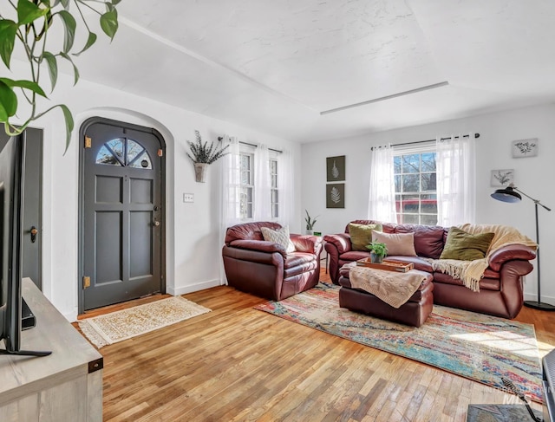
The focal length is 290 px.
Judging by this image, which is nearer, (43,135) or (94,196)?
(43,135)

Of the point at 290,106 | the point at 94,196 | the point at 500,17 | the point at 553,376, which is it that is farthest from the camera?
the point at 290,106

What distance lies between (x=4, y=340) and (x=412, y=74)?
3387 millimetres

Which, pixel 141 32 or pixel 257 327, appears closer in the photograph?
pixel 141 32

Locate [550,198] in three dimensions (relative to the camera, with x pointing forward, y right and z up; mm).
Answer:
(3506, 3268, 145)

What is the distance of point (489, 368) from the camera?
204 centimetres

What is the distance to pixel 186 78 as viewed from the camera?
294 centimetres

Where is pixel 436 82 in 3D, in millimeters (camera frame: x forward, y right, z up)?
(3078, 1674, 1350)

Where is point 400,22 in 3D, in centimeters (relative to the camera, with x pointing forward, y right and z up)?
(207, 87, 134)

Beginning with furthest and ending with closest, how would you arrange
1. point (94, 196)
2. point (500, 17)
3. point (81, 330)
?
point (94, 196), point (81, 330), point (500, 17)

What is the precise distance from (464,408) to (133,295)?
10.9 feet

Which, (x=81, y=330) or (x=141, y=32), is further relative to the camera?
(x=81, y=330)

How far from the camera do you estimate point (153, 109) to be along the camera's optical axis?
3.50 m

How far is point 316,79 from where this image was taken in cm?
301

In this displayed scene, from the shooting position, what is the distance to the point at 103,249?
3.27 meters

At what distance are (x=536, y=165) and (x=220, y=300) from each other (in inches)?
165

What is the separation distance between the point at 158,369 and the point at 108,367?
0.35 meters

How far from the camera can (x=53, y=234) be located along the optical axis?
2787mm

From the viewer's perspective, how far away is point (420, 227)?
4.16 m

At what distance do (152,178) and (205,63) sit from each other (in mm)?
1647

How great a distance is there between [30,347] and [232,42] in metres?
2.32

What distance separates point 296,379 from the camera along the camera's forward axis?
1933mm

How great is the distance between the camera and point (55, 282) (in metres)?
2.81
